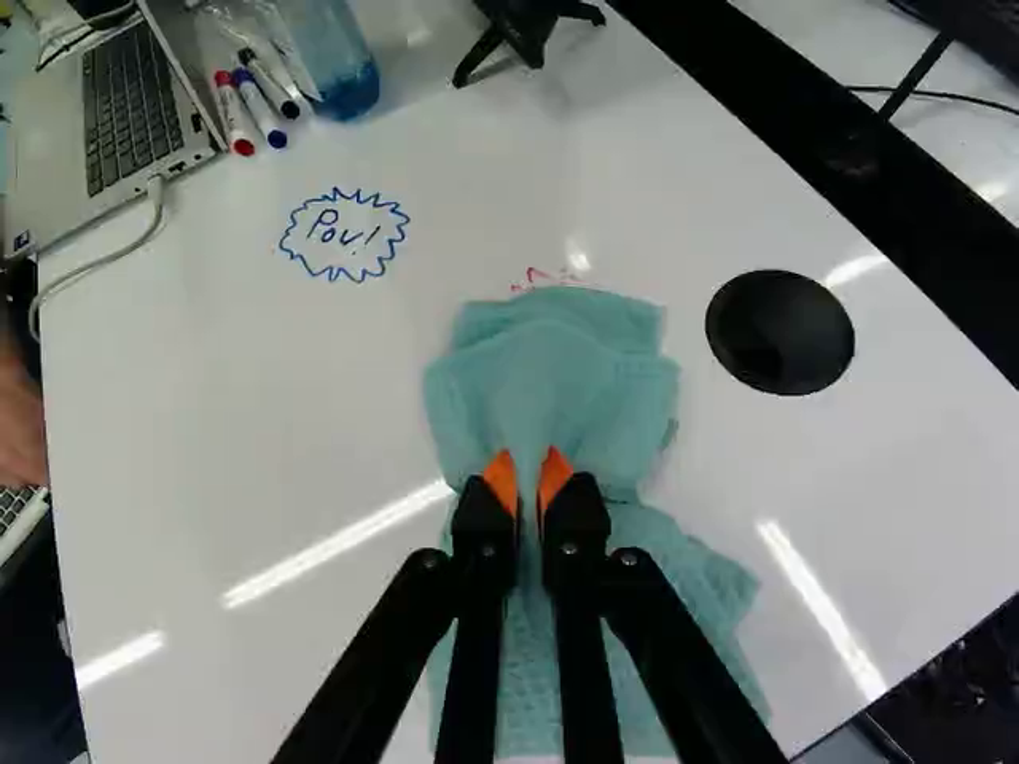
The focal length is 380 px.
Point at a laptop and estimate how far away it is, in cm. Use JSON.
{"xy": [131, 110], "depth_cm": 36.9}
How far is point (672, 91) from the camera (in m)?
0.319
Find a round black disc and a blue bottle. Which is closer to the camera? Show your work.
Round black disc: pixel (782, 330), depth: about 24.5 cm
Blue bottle: pixel (327, 62), depth: about 30.4 cm
Comparison: 24.5 < 30.4
Closer to the camera: round black disc
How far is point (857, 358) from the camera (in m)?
0.236
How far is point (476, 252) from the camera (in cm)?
29.0
